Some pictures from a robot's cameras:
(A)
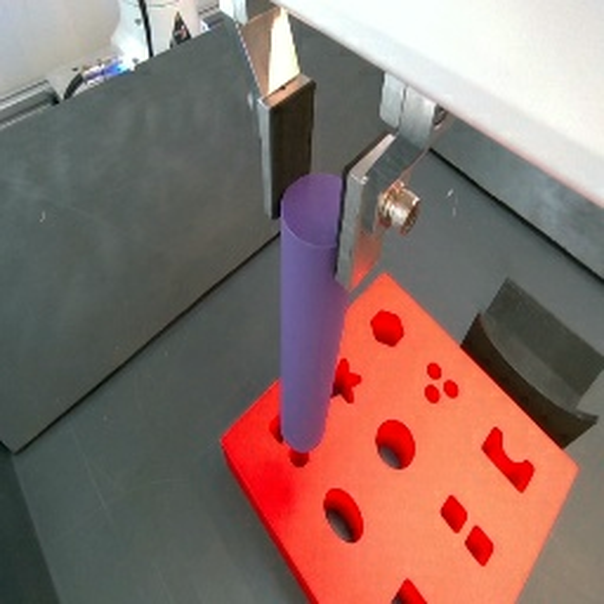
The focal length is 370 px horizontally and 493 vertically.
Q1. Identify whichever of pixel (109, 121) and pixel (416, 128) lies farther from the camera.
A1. The farther one is pixel (109, 121).

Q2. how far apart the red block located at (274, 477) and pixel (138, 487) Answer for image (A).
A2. My estimate is 0.143 m.

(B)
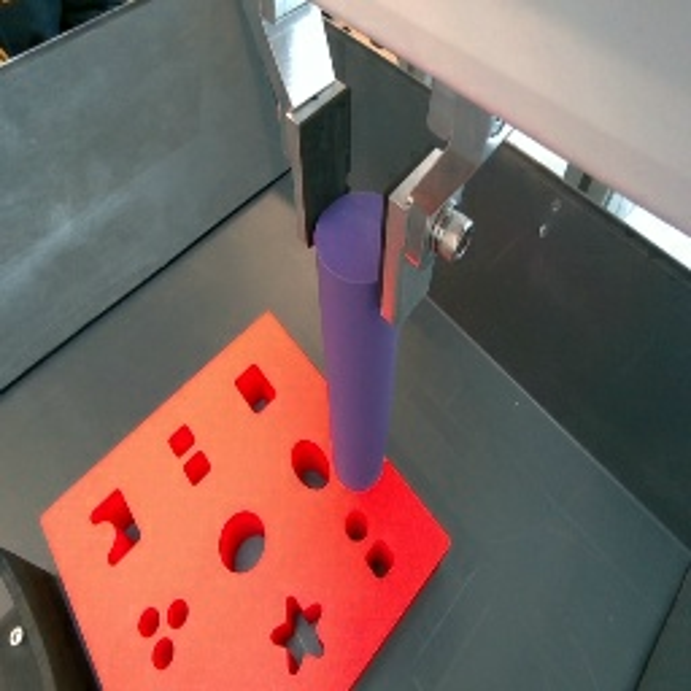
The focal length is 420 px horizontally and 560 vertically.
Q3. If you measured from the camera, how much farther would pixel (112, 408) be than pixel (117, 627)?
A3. Approximately 0.128 m.

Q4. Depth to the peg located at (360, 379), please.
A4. 0.178 m or so.

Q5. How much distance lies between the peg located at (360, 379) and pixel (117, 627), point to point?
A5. My estimate is 0.242 m.

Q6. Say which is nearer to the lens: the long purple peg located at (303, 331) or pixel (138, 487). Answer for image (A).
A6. The long purple peg located at (303, 331) is the nearer one.

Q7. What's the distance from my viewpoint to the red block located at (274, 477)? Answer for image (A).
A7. Somewhere near 0.314 m.

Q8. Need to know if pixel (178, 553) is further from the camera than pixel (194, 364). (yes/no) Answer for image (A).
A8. no

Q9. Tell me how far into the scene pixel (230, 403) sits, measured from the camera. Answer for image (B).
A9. Around 0.365 m.

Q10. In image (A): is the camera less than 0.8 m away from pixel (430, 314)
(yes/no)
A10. yes

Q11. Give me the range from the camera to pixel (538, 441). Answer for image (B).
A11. The camera is 0.397 m from pixel (538, 441).

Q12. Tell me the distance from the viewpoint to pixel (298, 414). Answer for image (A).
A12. Pixel (298, 414) sits about 0.234 m away.

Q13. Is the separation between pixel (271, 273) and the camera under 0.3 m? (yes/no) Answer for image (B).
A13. no

